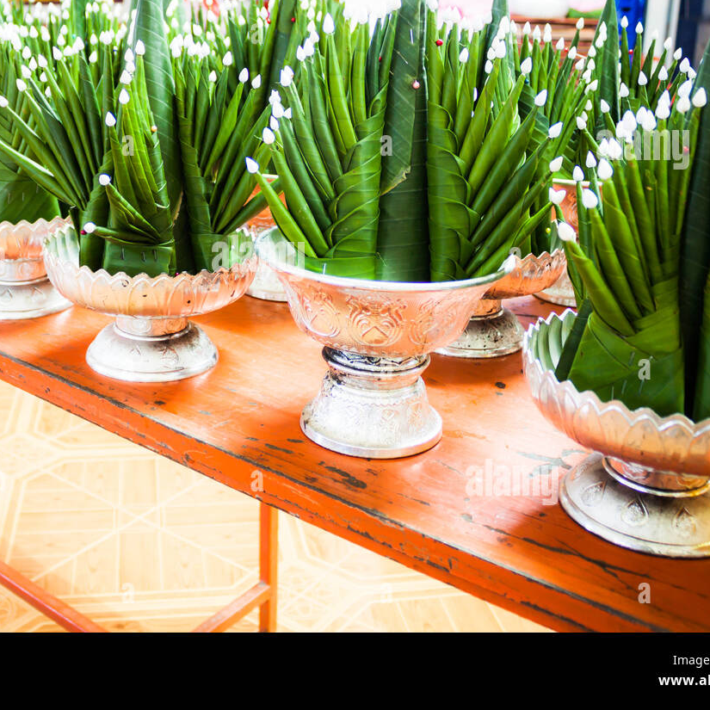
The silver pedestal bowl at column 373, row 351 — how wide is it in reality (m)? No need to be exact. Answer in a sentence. The silver pedestal bowl at column 373, row 351 has a width of 0.20 m.
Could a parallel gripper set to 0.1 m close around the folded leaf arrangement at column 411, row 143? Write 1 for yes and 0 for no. 0
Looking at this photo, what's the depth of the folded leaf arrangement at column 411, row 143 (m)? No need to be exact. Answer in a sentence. The folded leaf arrangement at column 411, row 143 is at a depth of 0.86 m.
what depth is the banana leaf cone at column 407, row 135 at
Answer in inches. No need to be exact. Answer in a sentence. In this image, the depth of the banana leaf cone at column 407, row 135 is roughly 34 in.
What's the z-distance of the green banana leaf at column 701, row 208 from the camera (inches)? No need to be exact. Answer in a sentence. The green banana leaf at column 701, row 208 appears at a camera distance of 30 in.
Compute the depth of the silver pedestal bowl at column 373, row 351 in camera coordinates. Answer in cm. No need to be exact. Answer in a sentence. The silver pedestal bowl at column 373, row 351 lies at roughly 87 cm from the camera.
